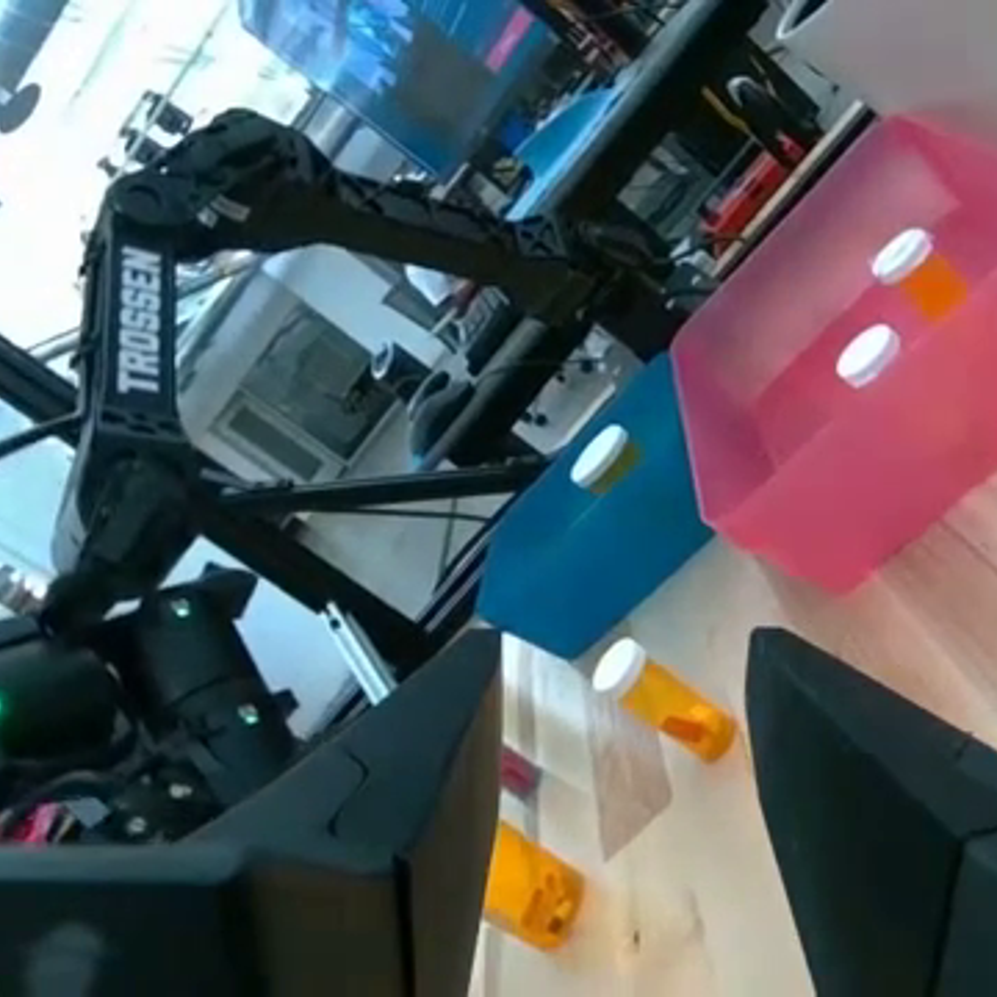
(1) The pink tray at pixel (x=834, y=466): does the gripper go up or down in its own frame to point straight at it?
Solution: Down.
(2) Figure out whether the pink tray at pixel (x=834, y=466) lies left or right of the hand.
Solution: Right.
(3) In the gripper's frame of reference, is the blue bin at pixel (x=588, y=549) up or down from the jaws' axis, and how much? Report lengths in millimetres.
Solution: 165 mm down.
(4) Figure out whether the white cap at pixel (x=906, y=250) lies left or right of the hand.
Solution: Right.
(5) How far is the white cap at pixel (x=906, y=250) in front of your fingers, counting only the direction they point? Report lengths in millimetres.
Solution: ~319 mm.
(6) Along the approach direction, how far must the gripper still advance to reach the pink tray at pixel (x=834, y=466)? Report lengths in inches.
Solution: ~9.9 in.
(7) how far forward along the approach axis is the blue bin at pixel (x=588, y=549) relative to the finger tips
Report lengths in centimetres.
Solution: ~40.3 cm.
